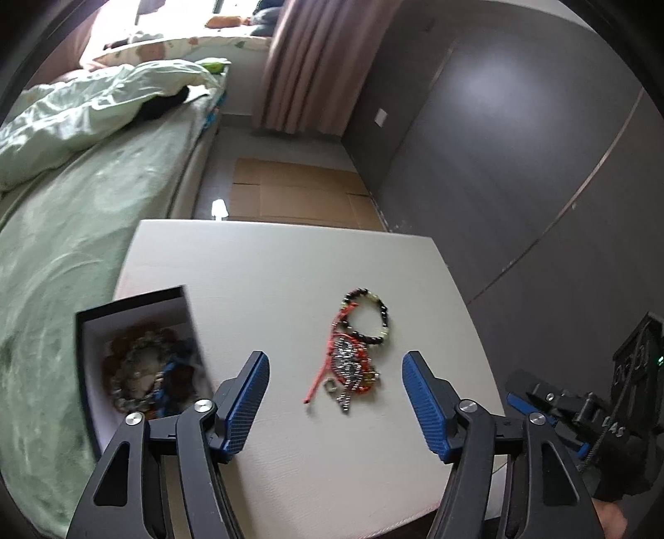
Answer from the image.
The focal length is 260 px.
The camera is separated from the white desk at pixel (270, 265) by 0.28 metres.
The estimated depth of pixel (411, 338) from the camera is 0.28 metres.
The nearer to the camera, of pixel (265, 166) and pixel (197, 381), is pixel (197, 381).
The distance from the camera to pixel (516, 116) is 0.45 metres.
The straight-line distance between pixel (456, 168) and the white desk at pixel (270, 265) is 0.74 metres.
